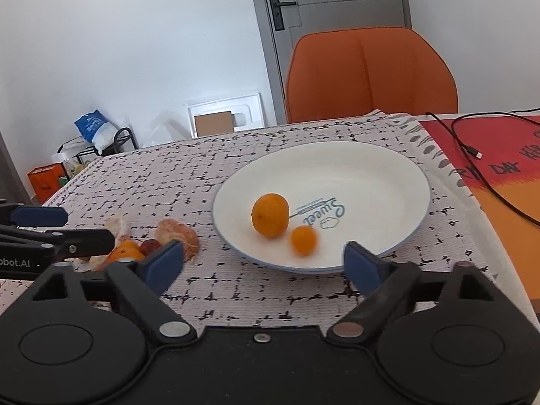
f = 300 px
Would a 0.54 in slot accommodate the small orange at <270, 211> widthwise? No
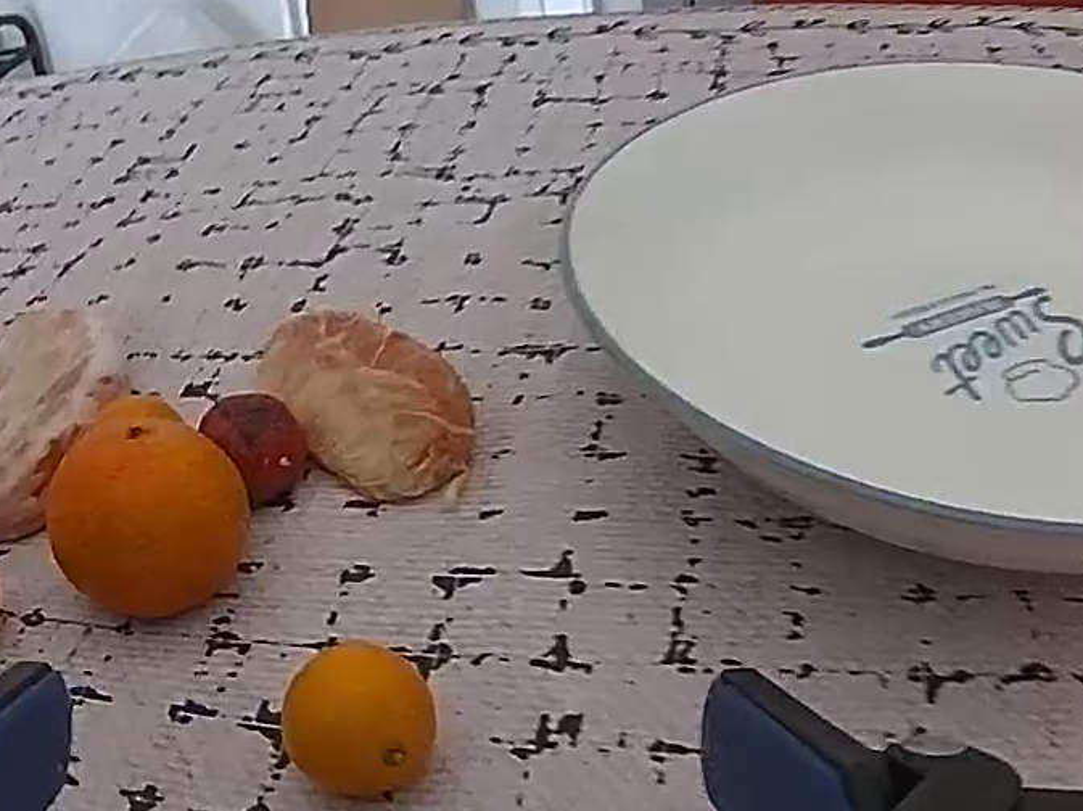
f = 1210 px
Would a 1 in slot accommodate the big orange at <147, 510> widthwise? No
